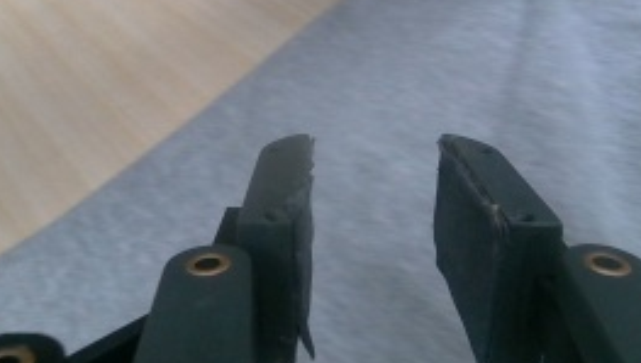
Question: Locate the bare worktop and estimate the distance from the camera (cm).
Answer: <18, 57>, 25 centimetres

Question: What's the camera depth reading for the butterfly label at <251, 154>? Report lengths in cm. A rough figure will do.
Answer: Not visible.

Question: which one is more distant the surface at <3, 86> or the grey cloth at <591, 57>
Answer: The surface at <3, 86>.

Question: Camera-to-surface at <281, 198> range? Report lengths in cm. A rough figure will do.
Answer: 8 centimetres.

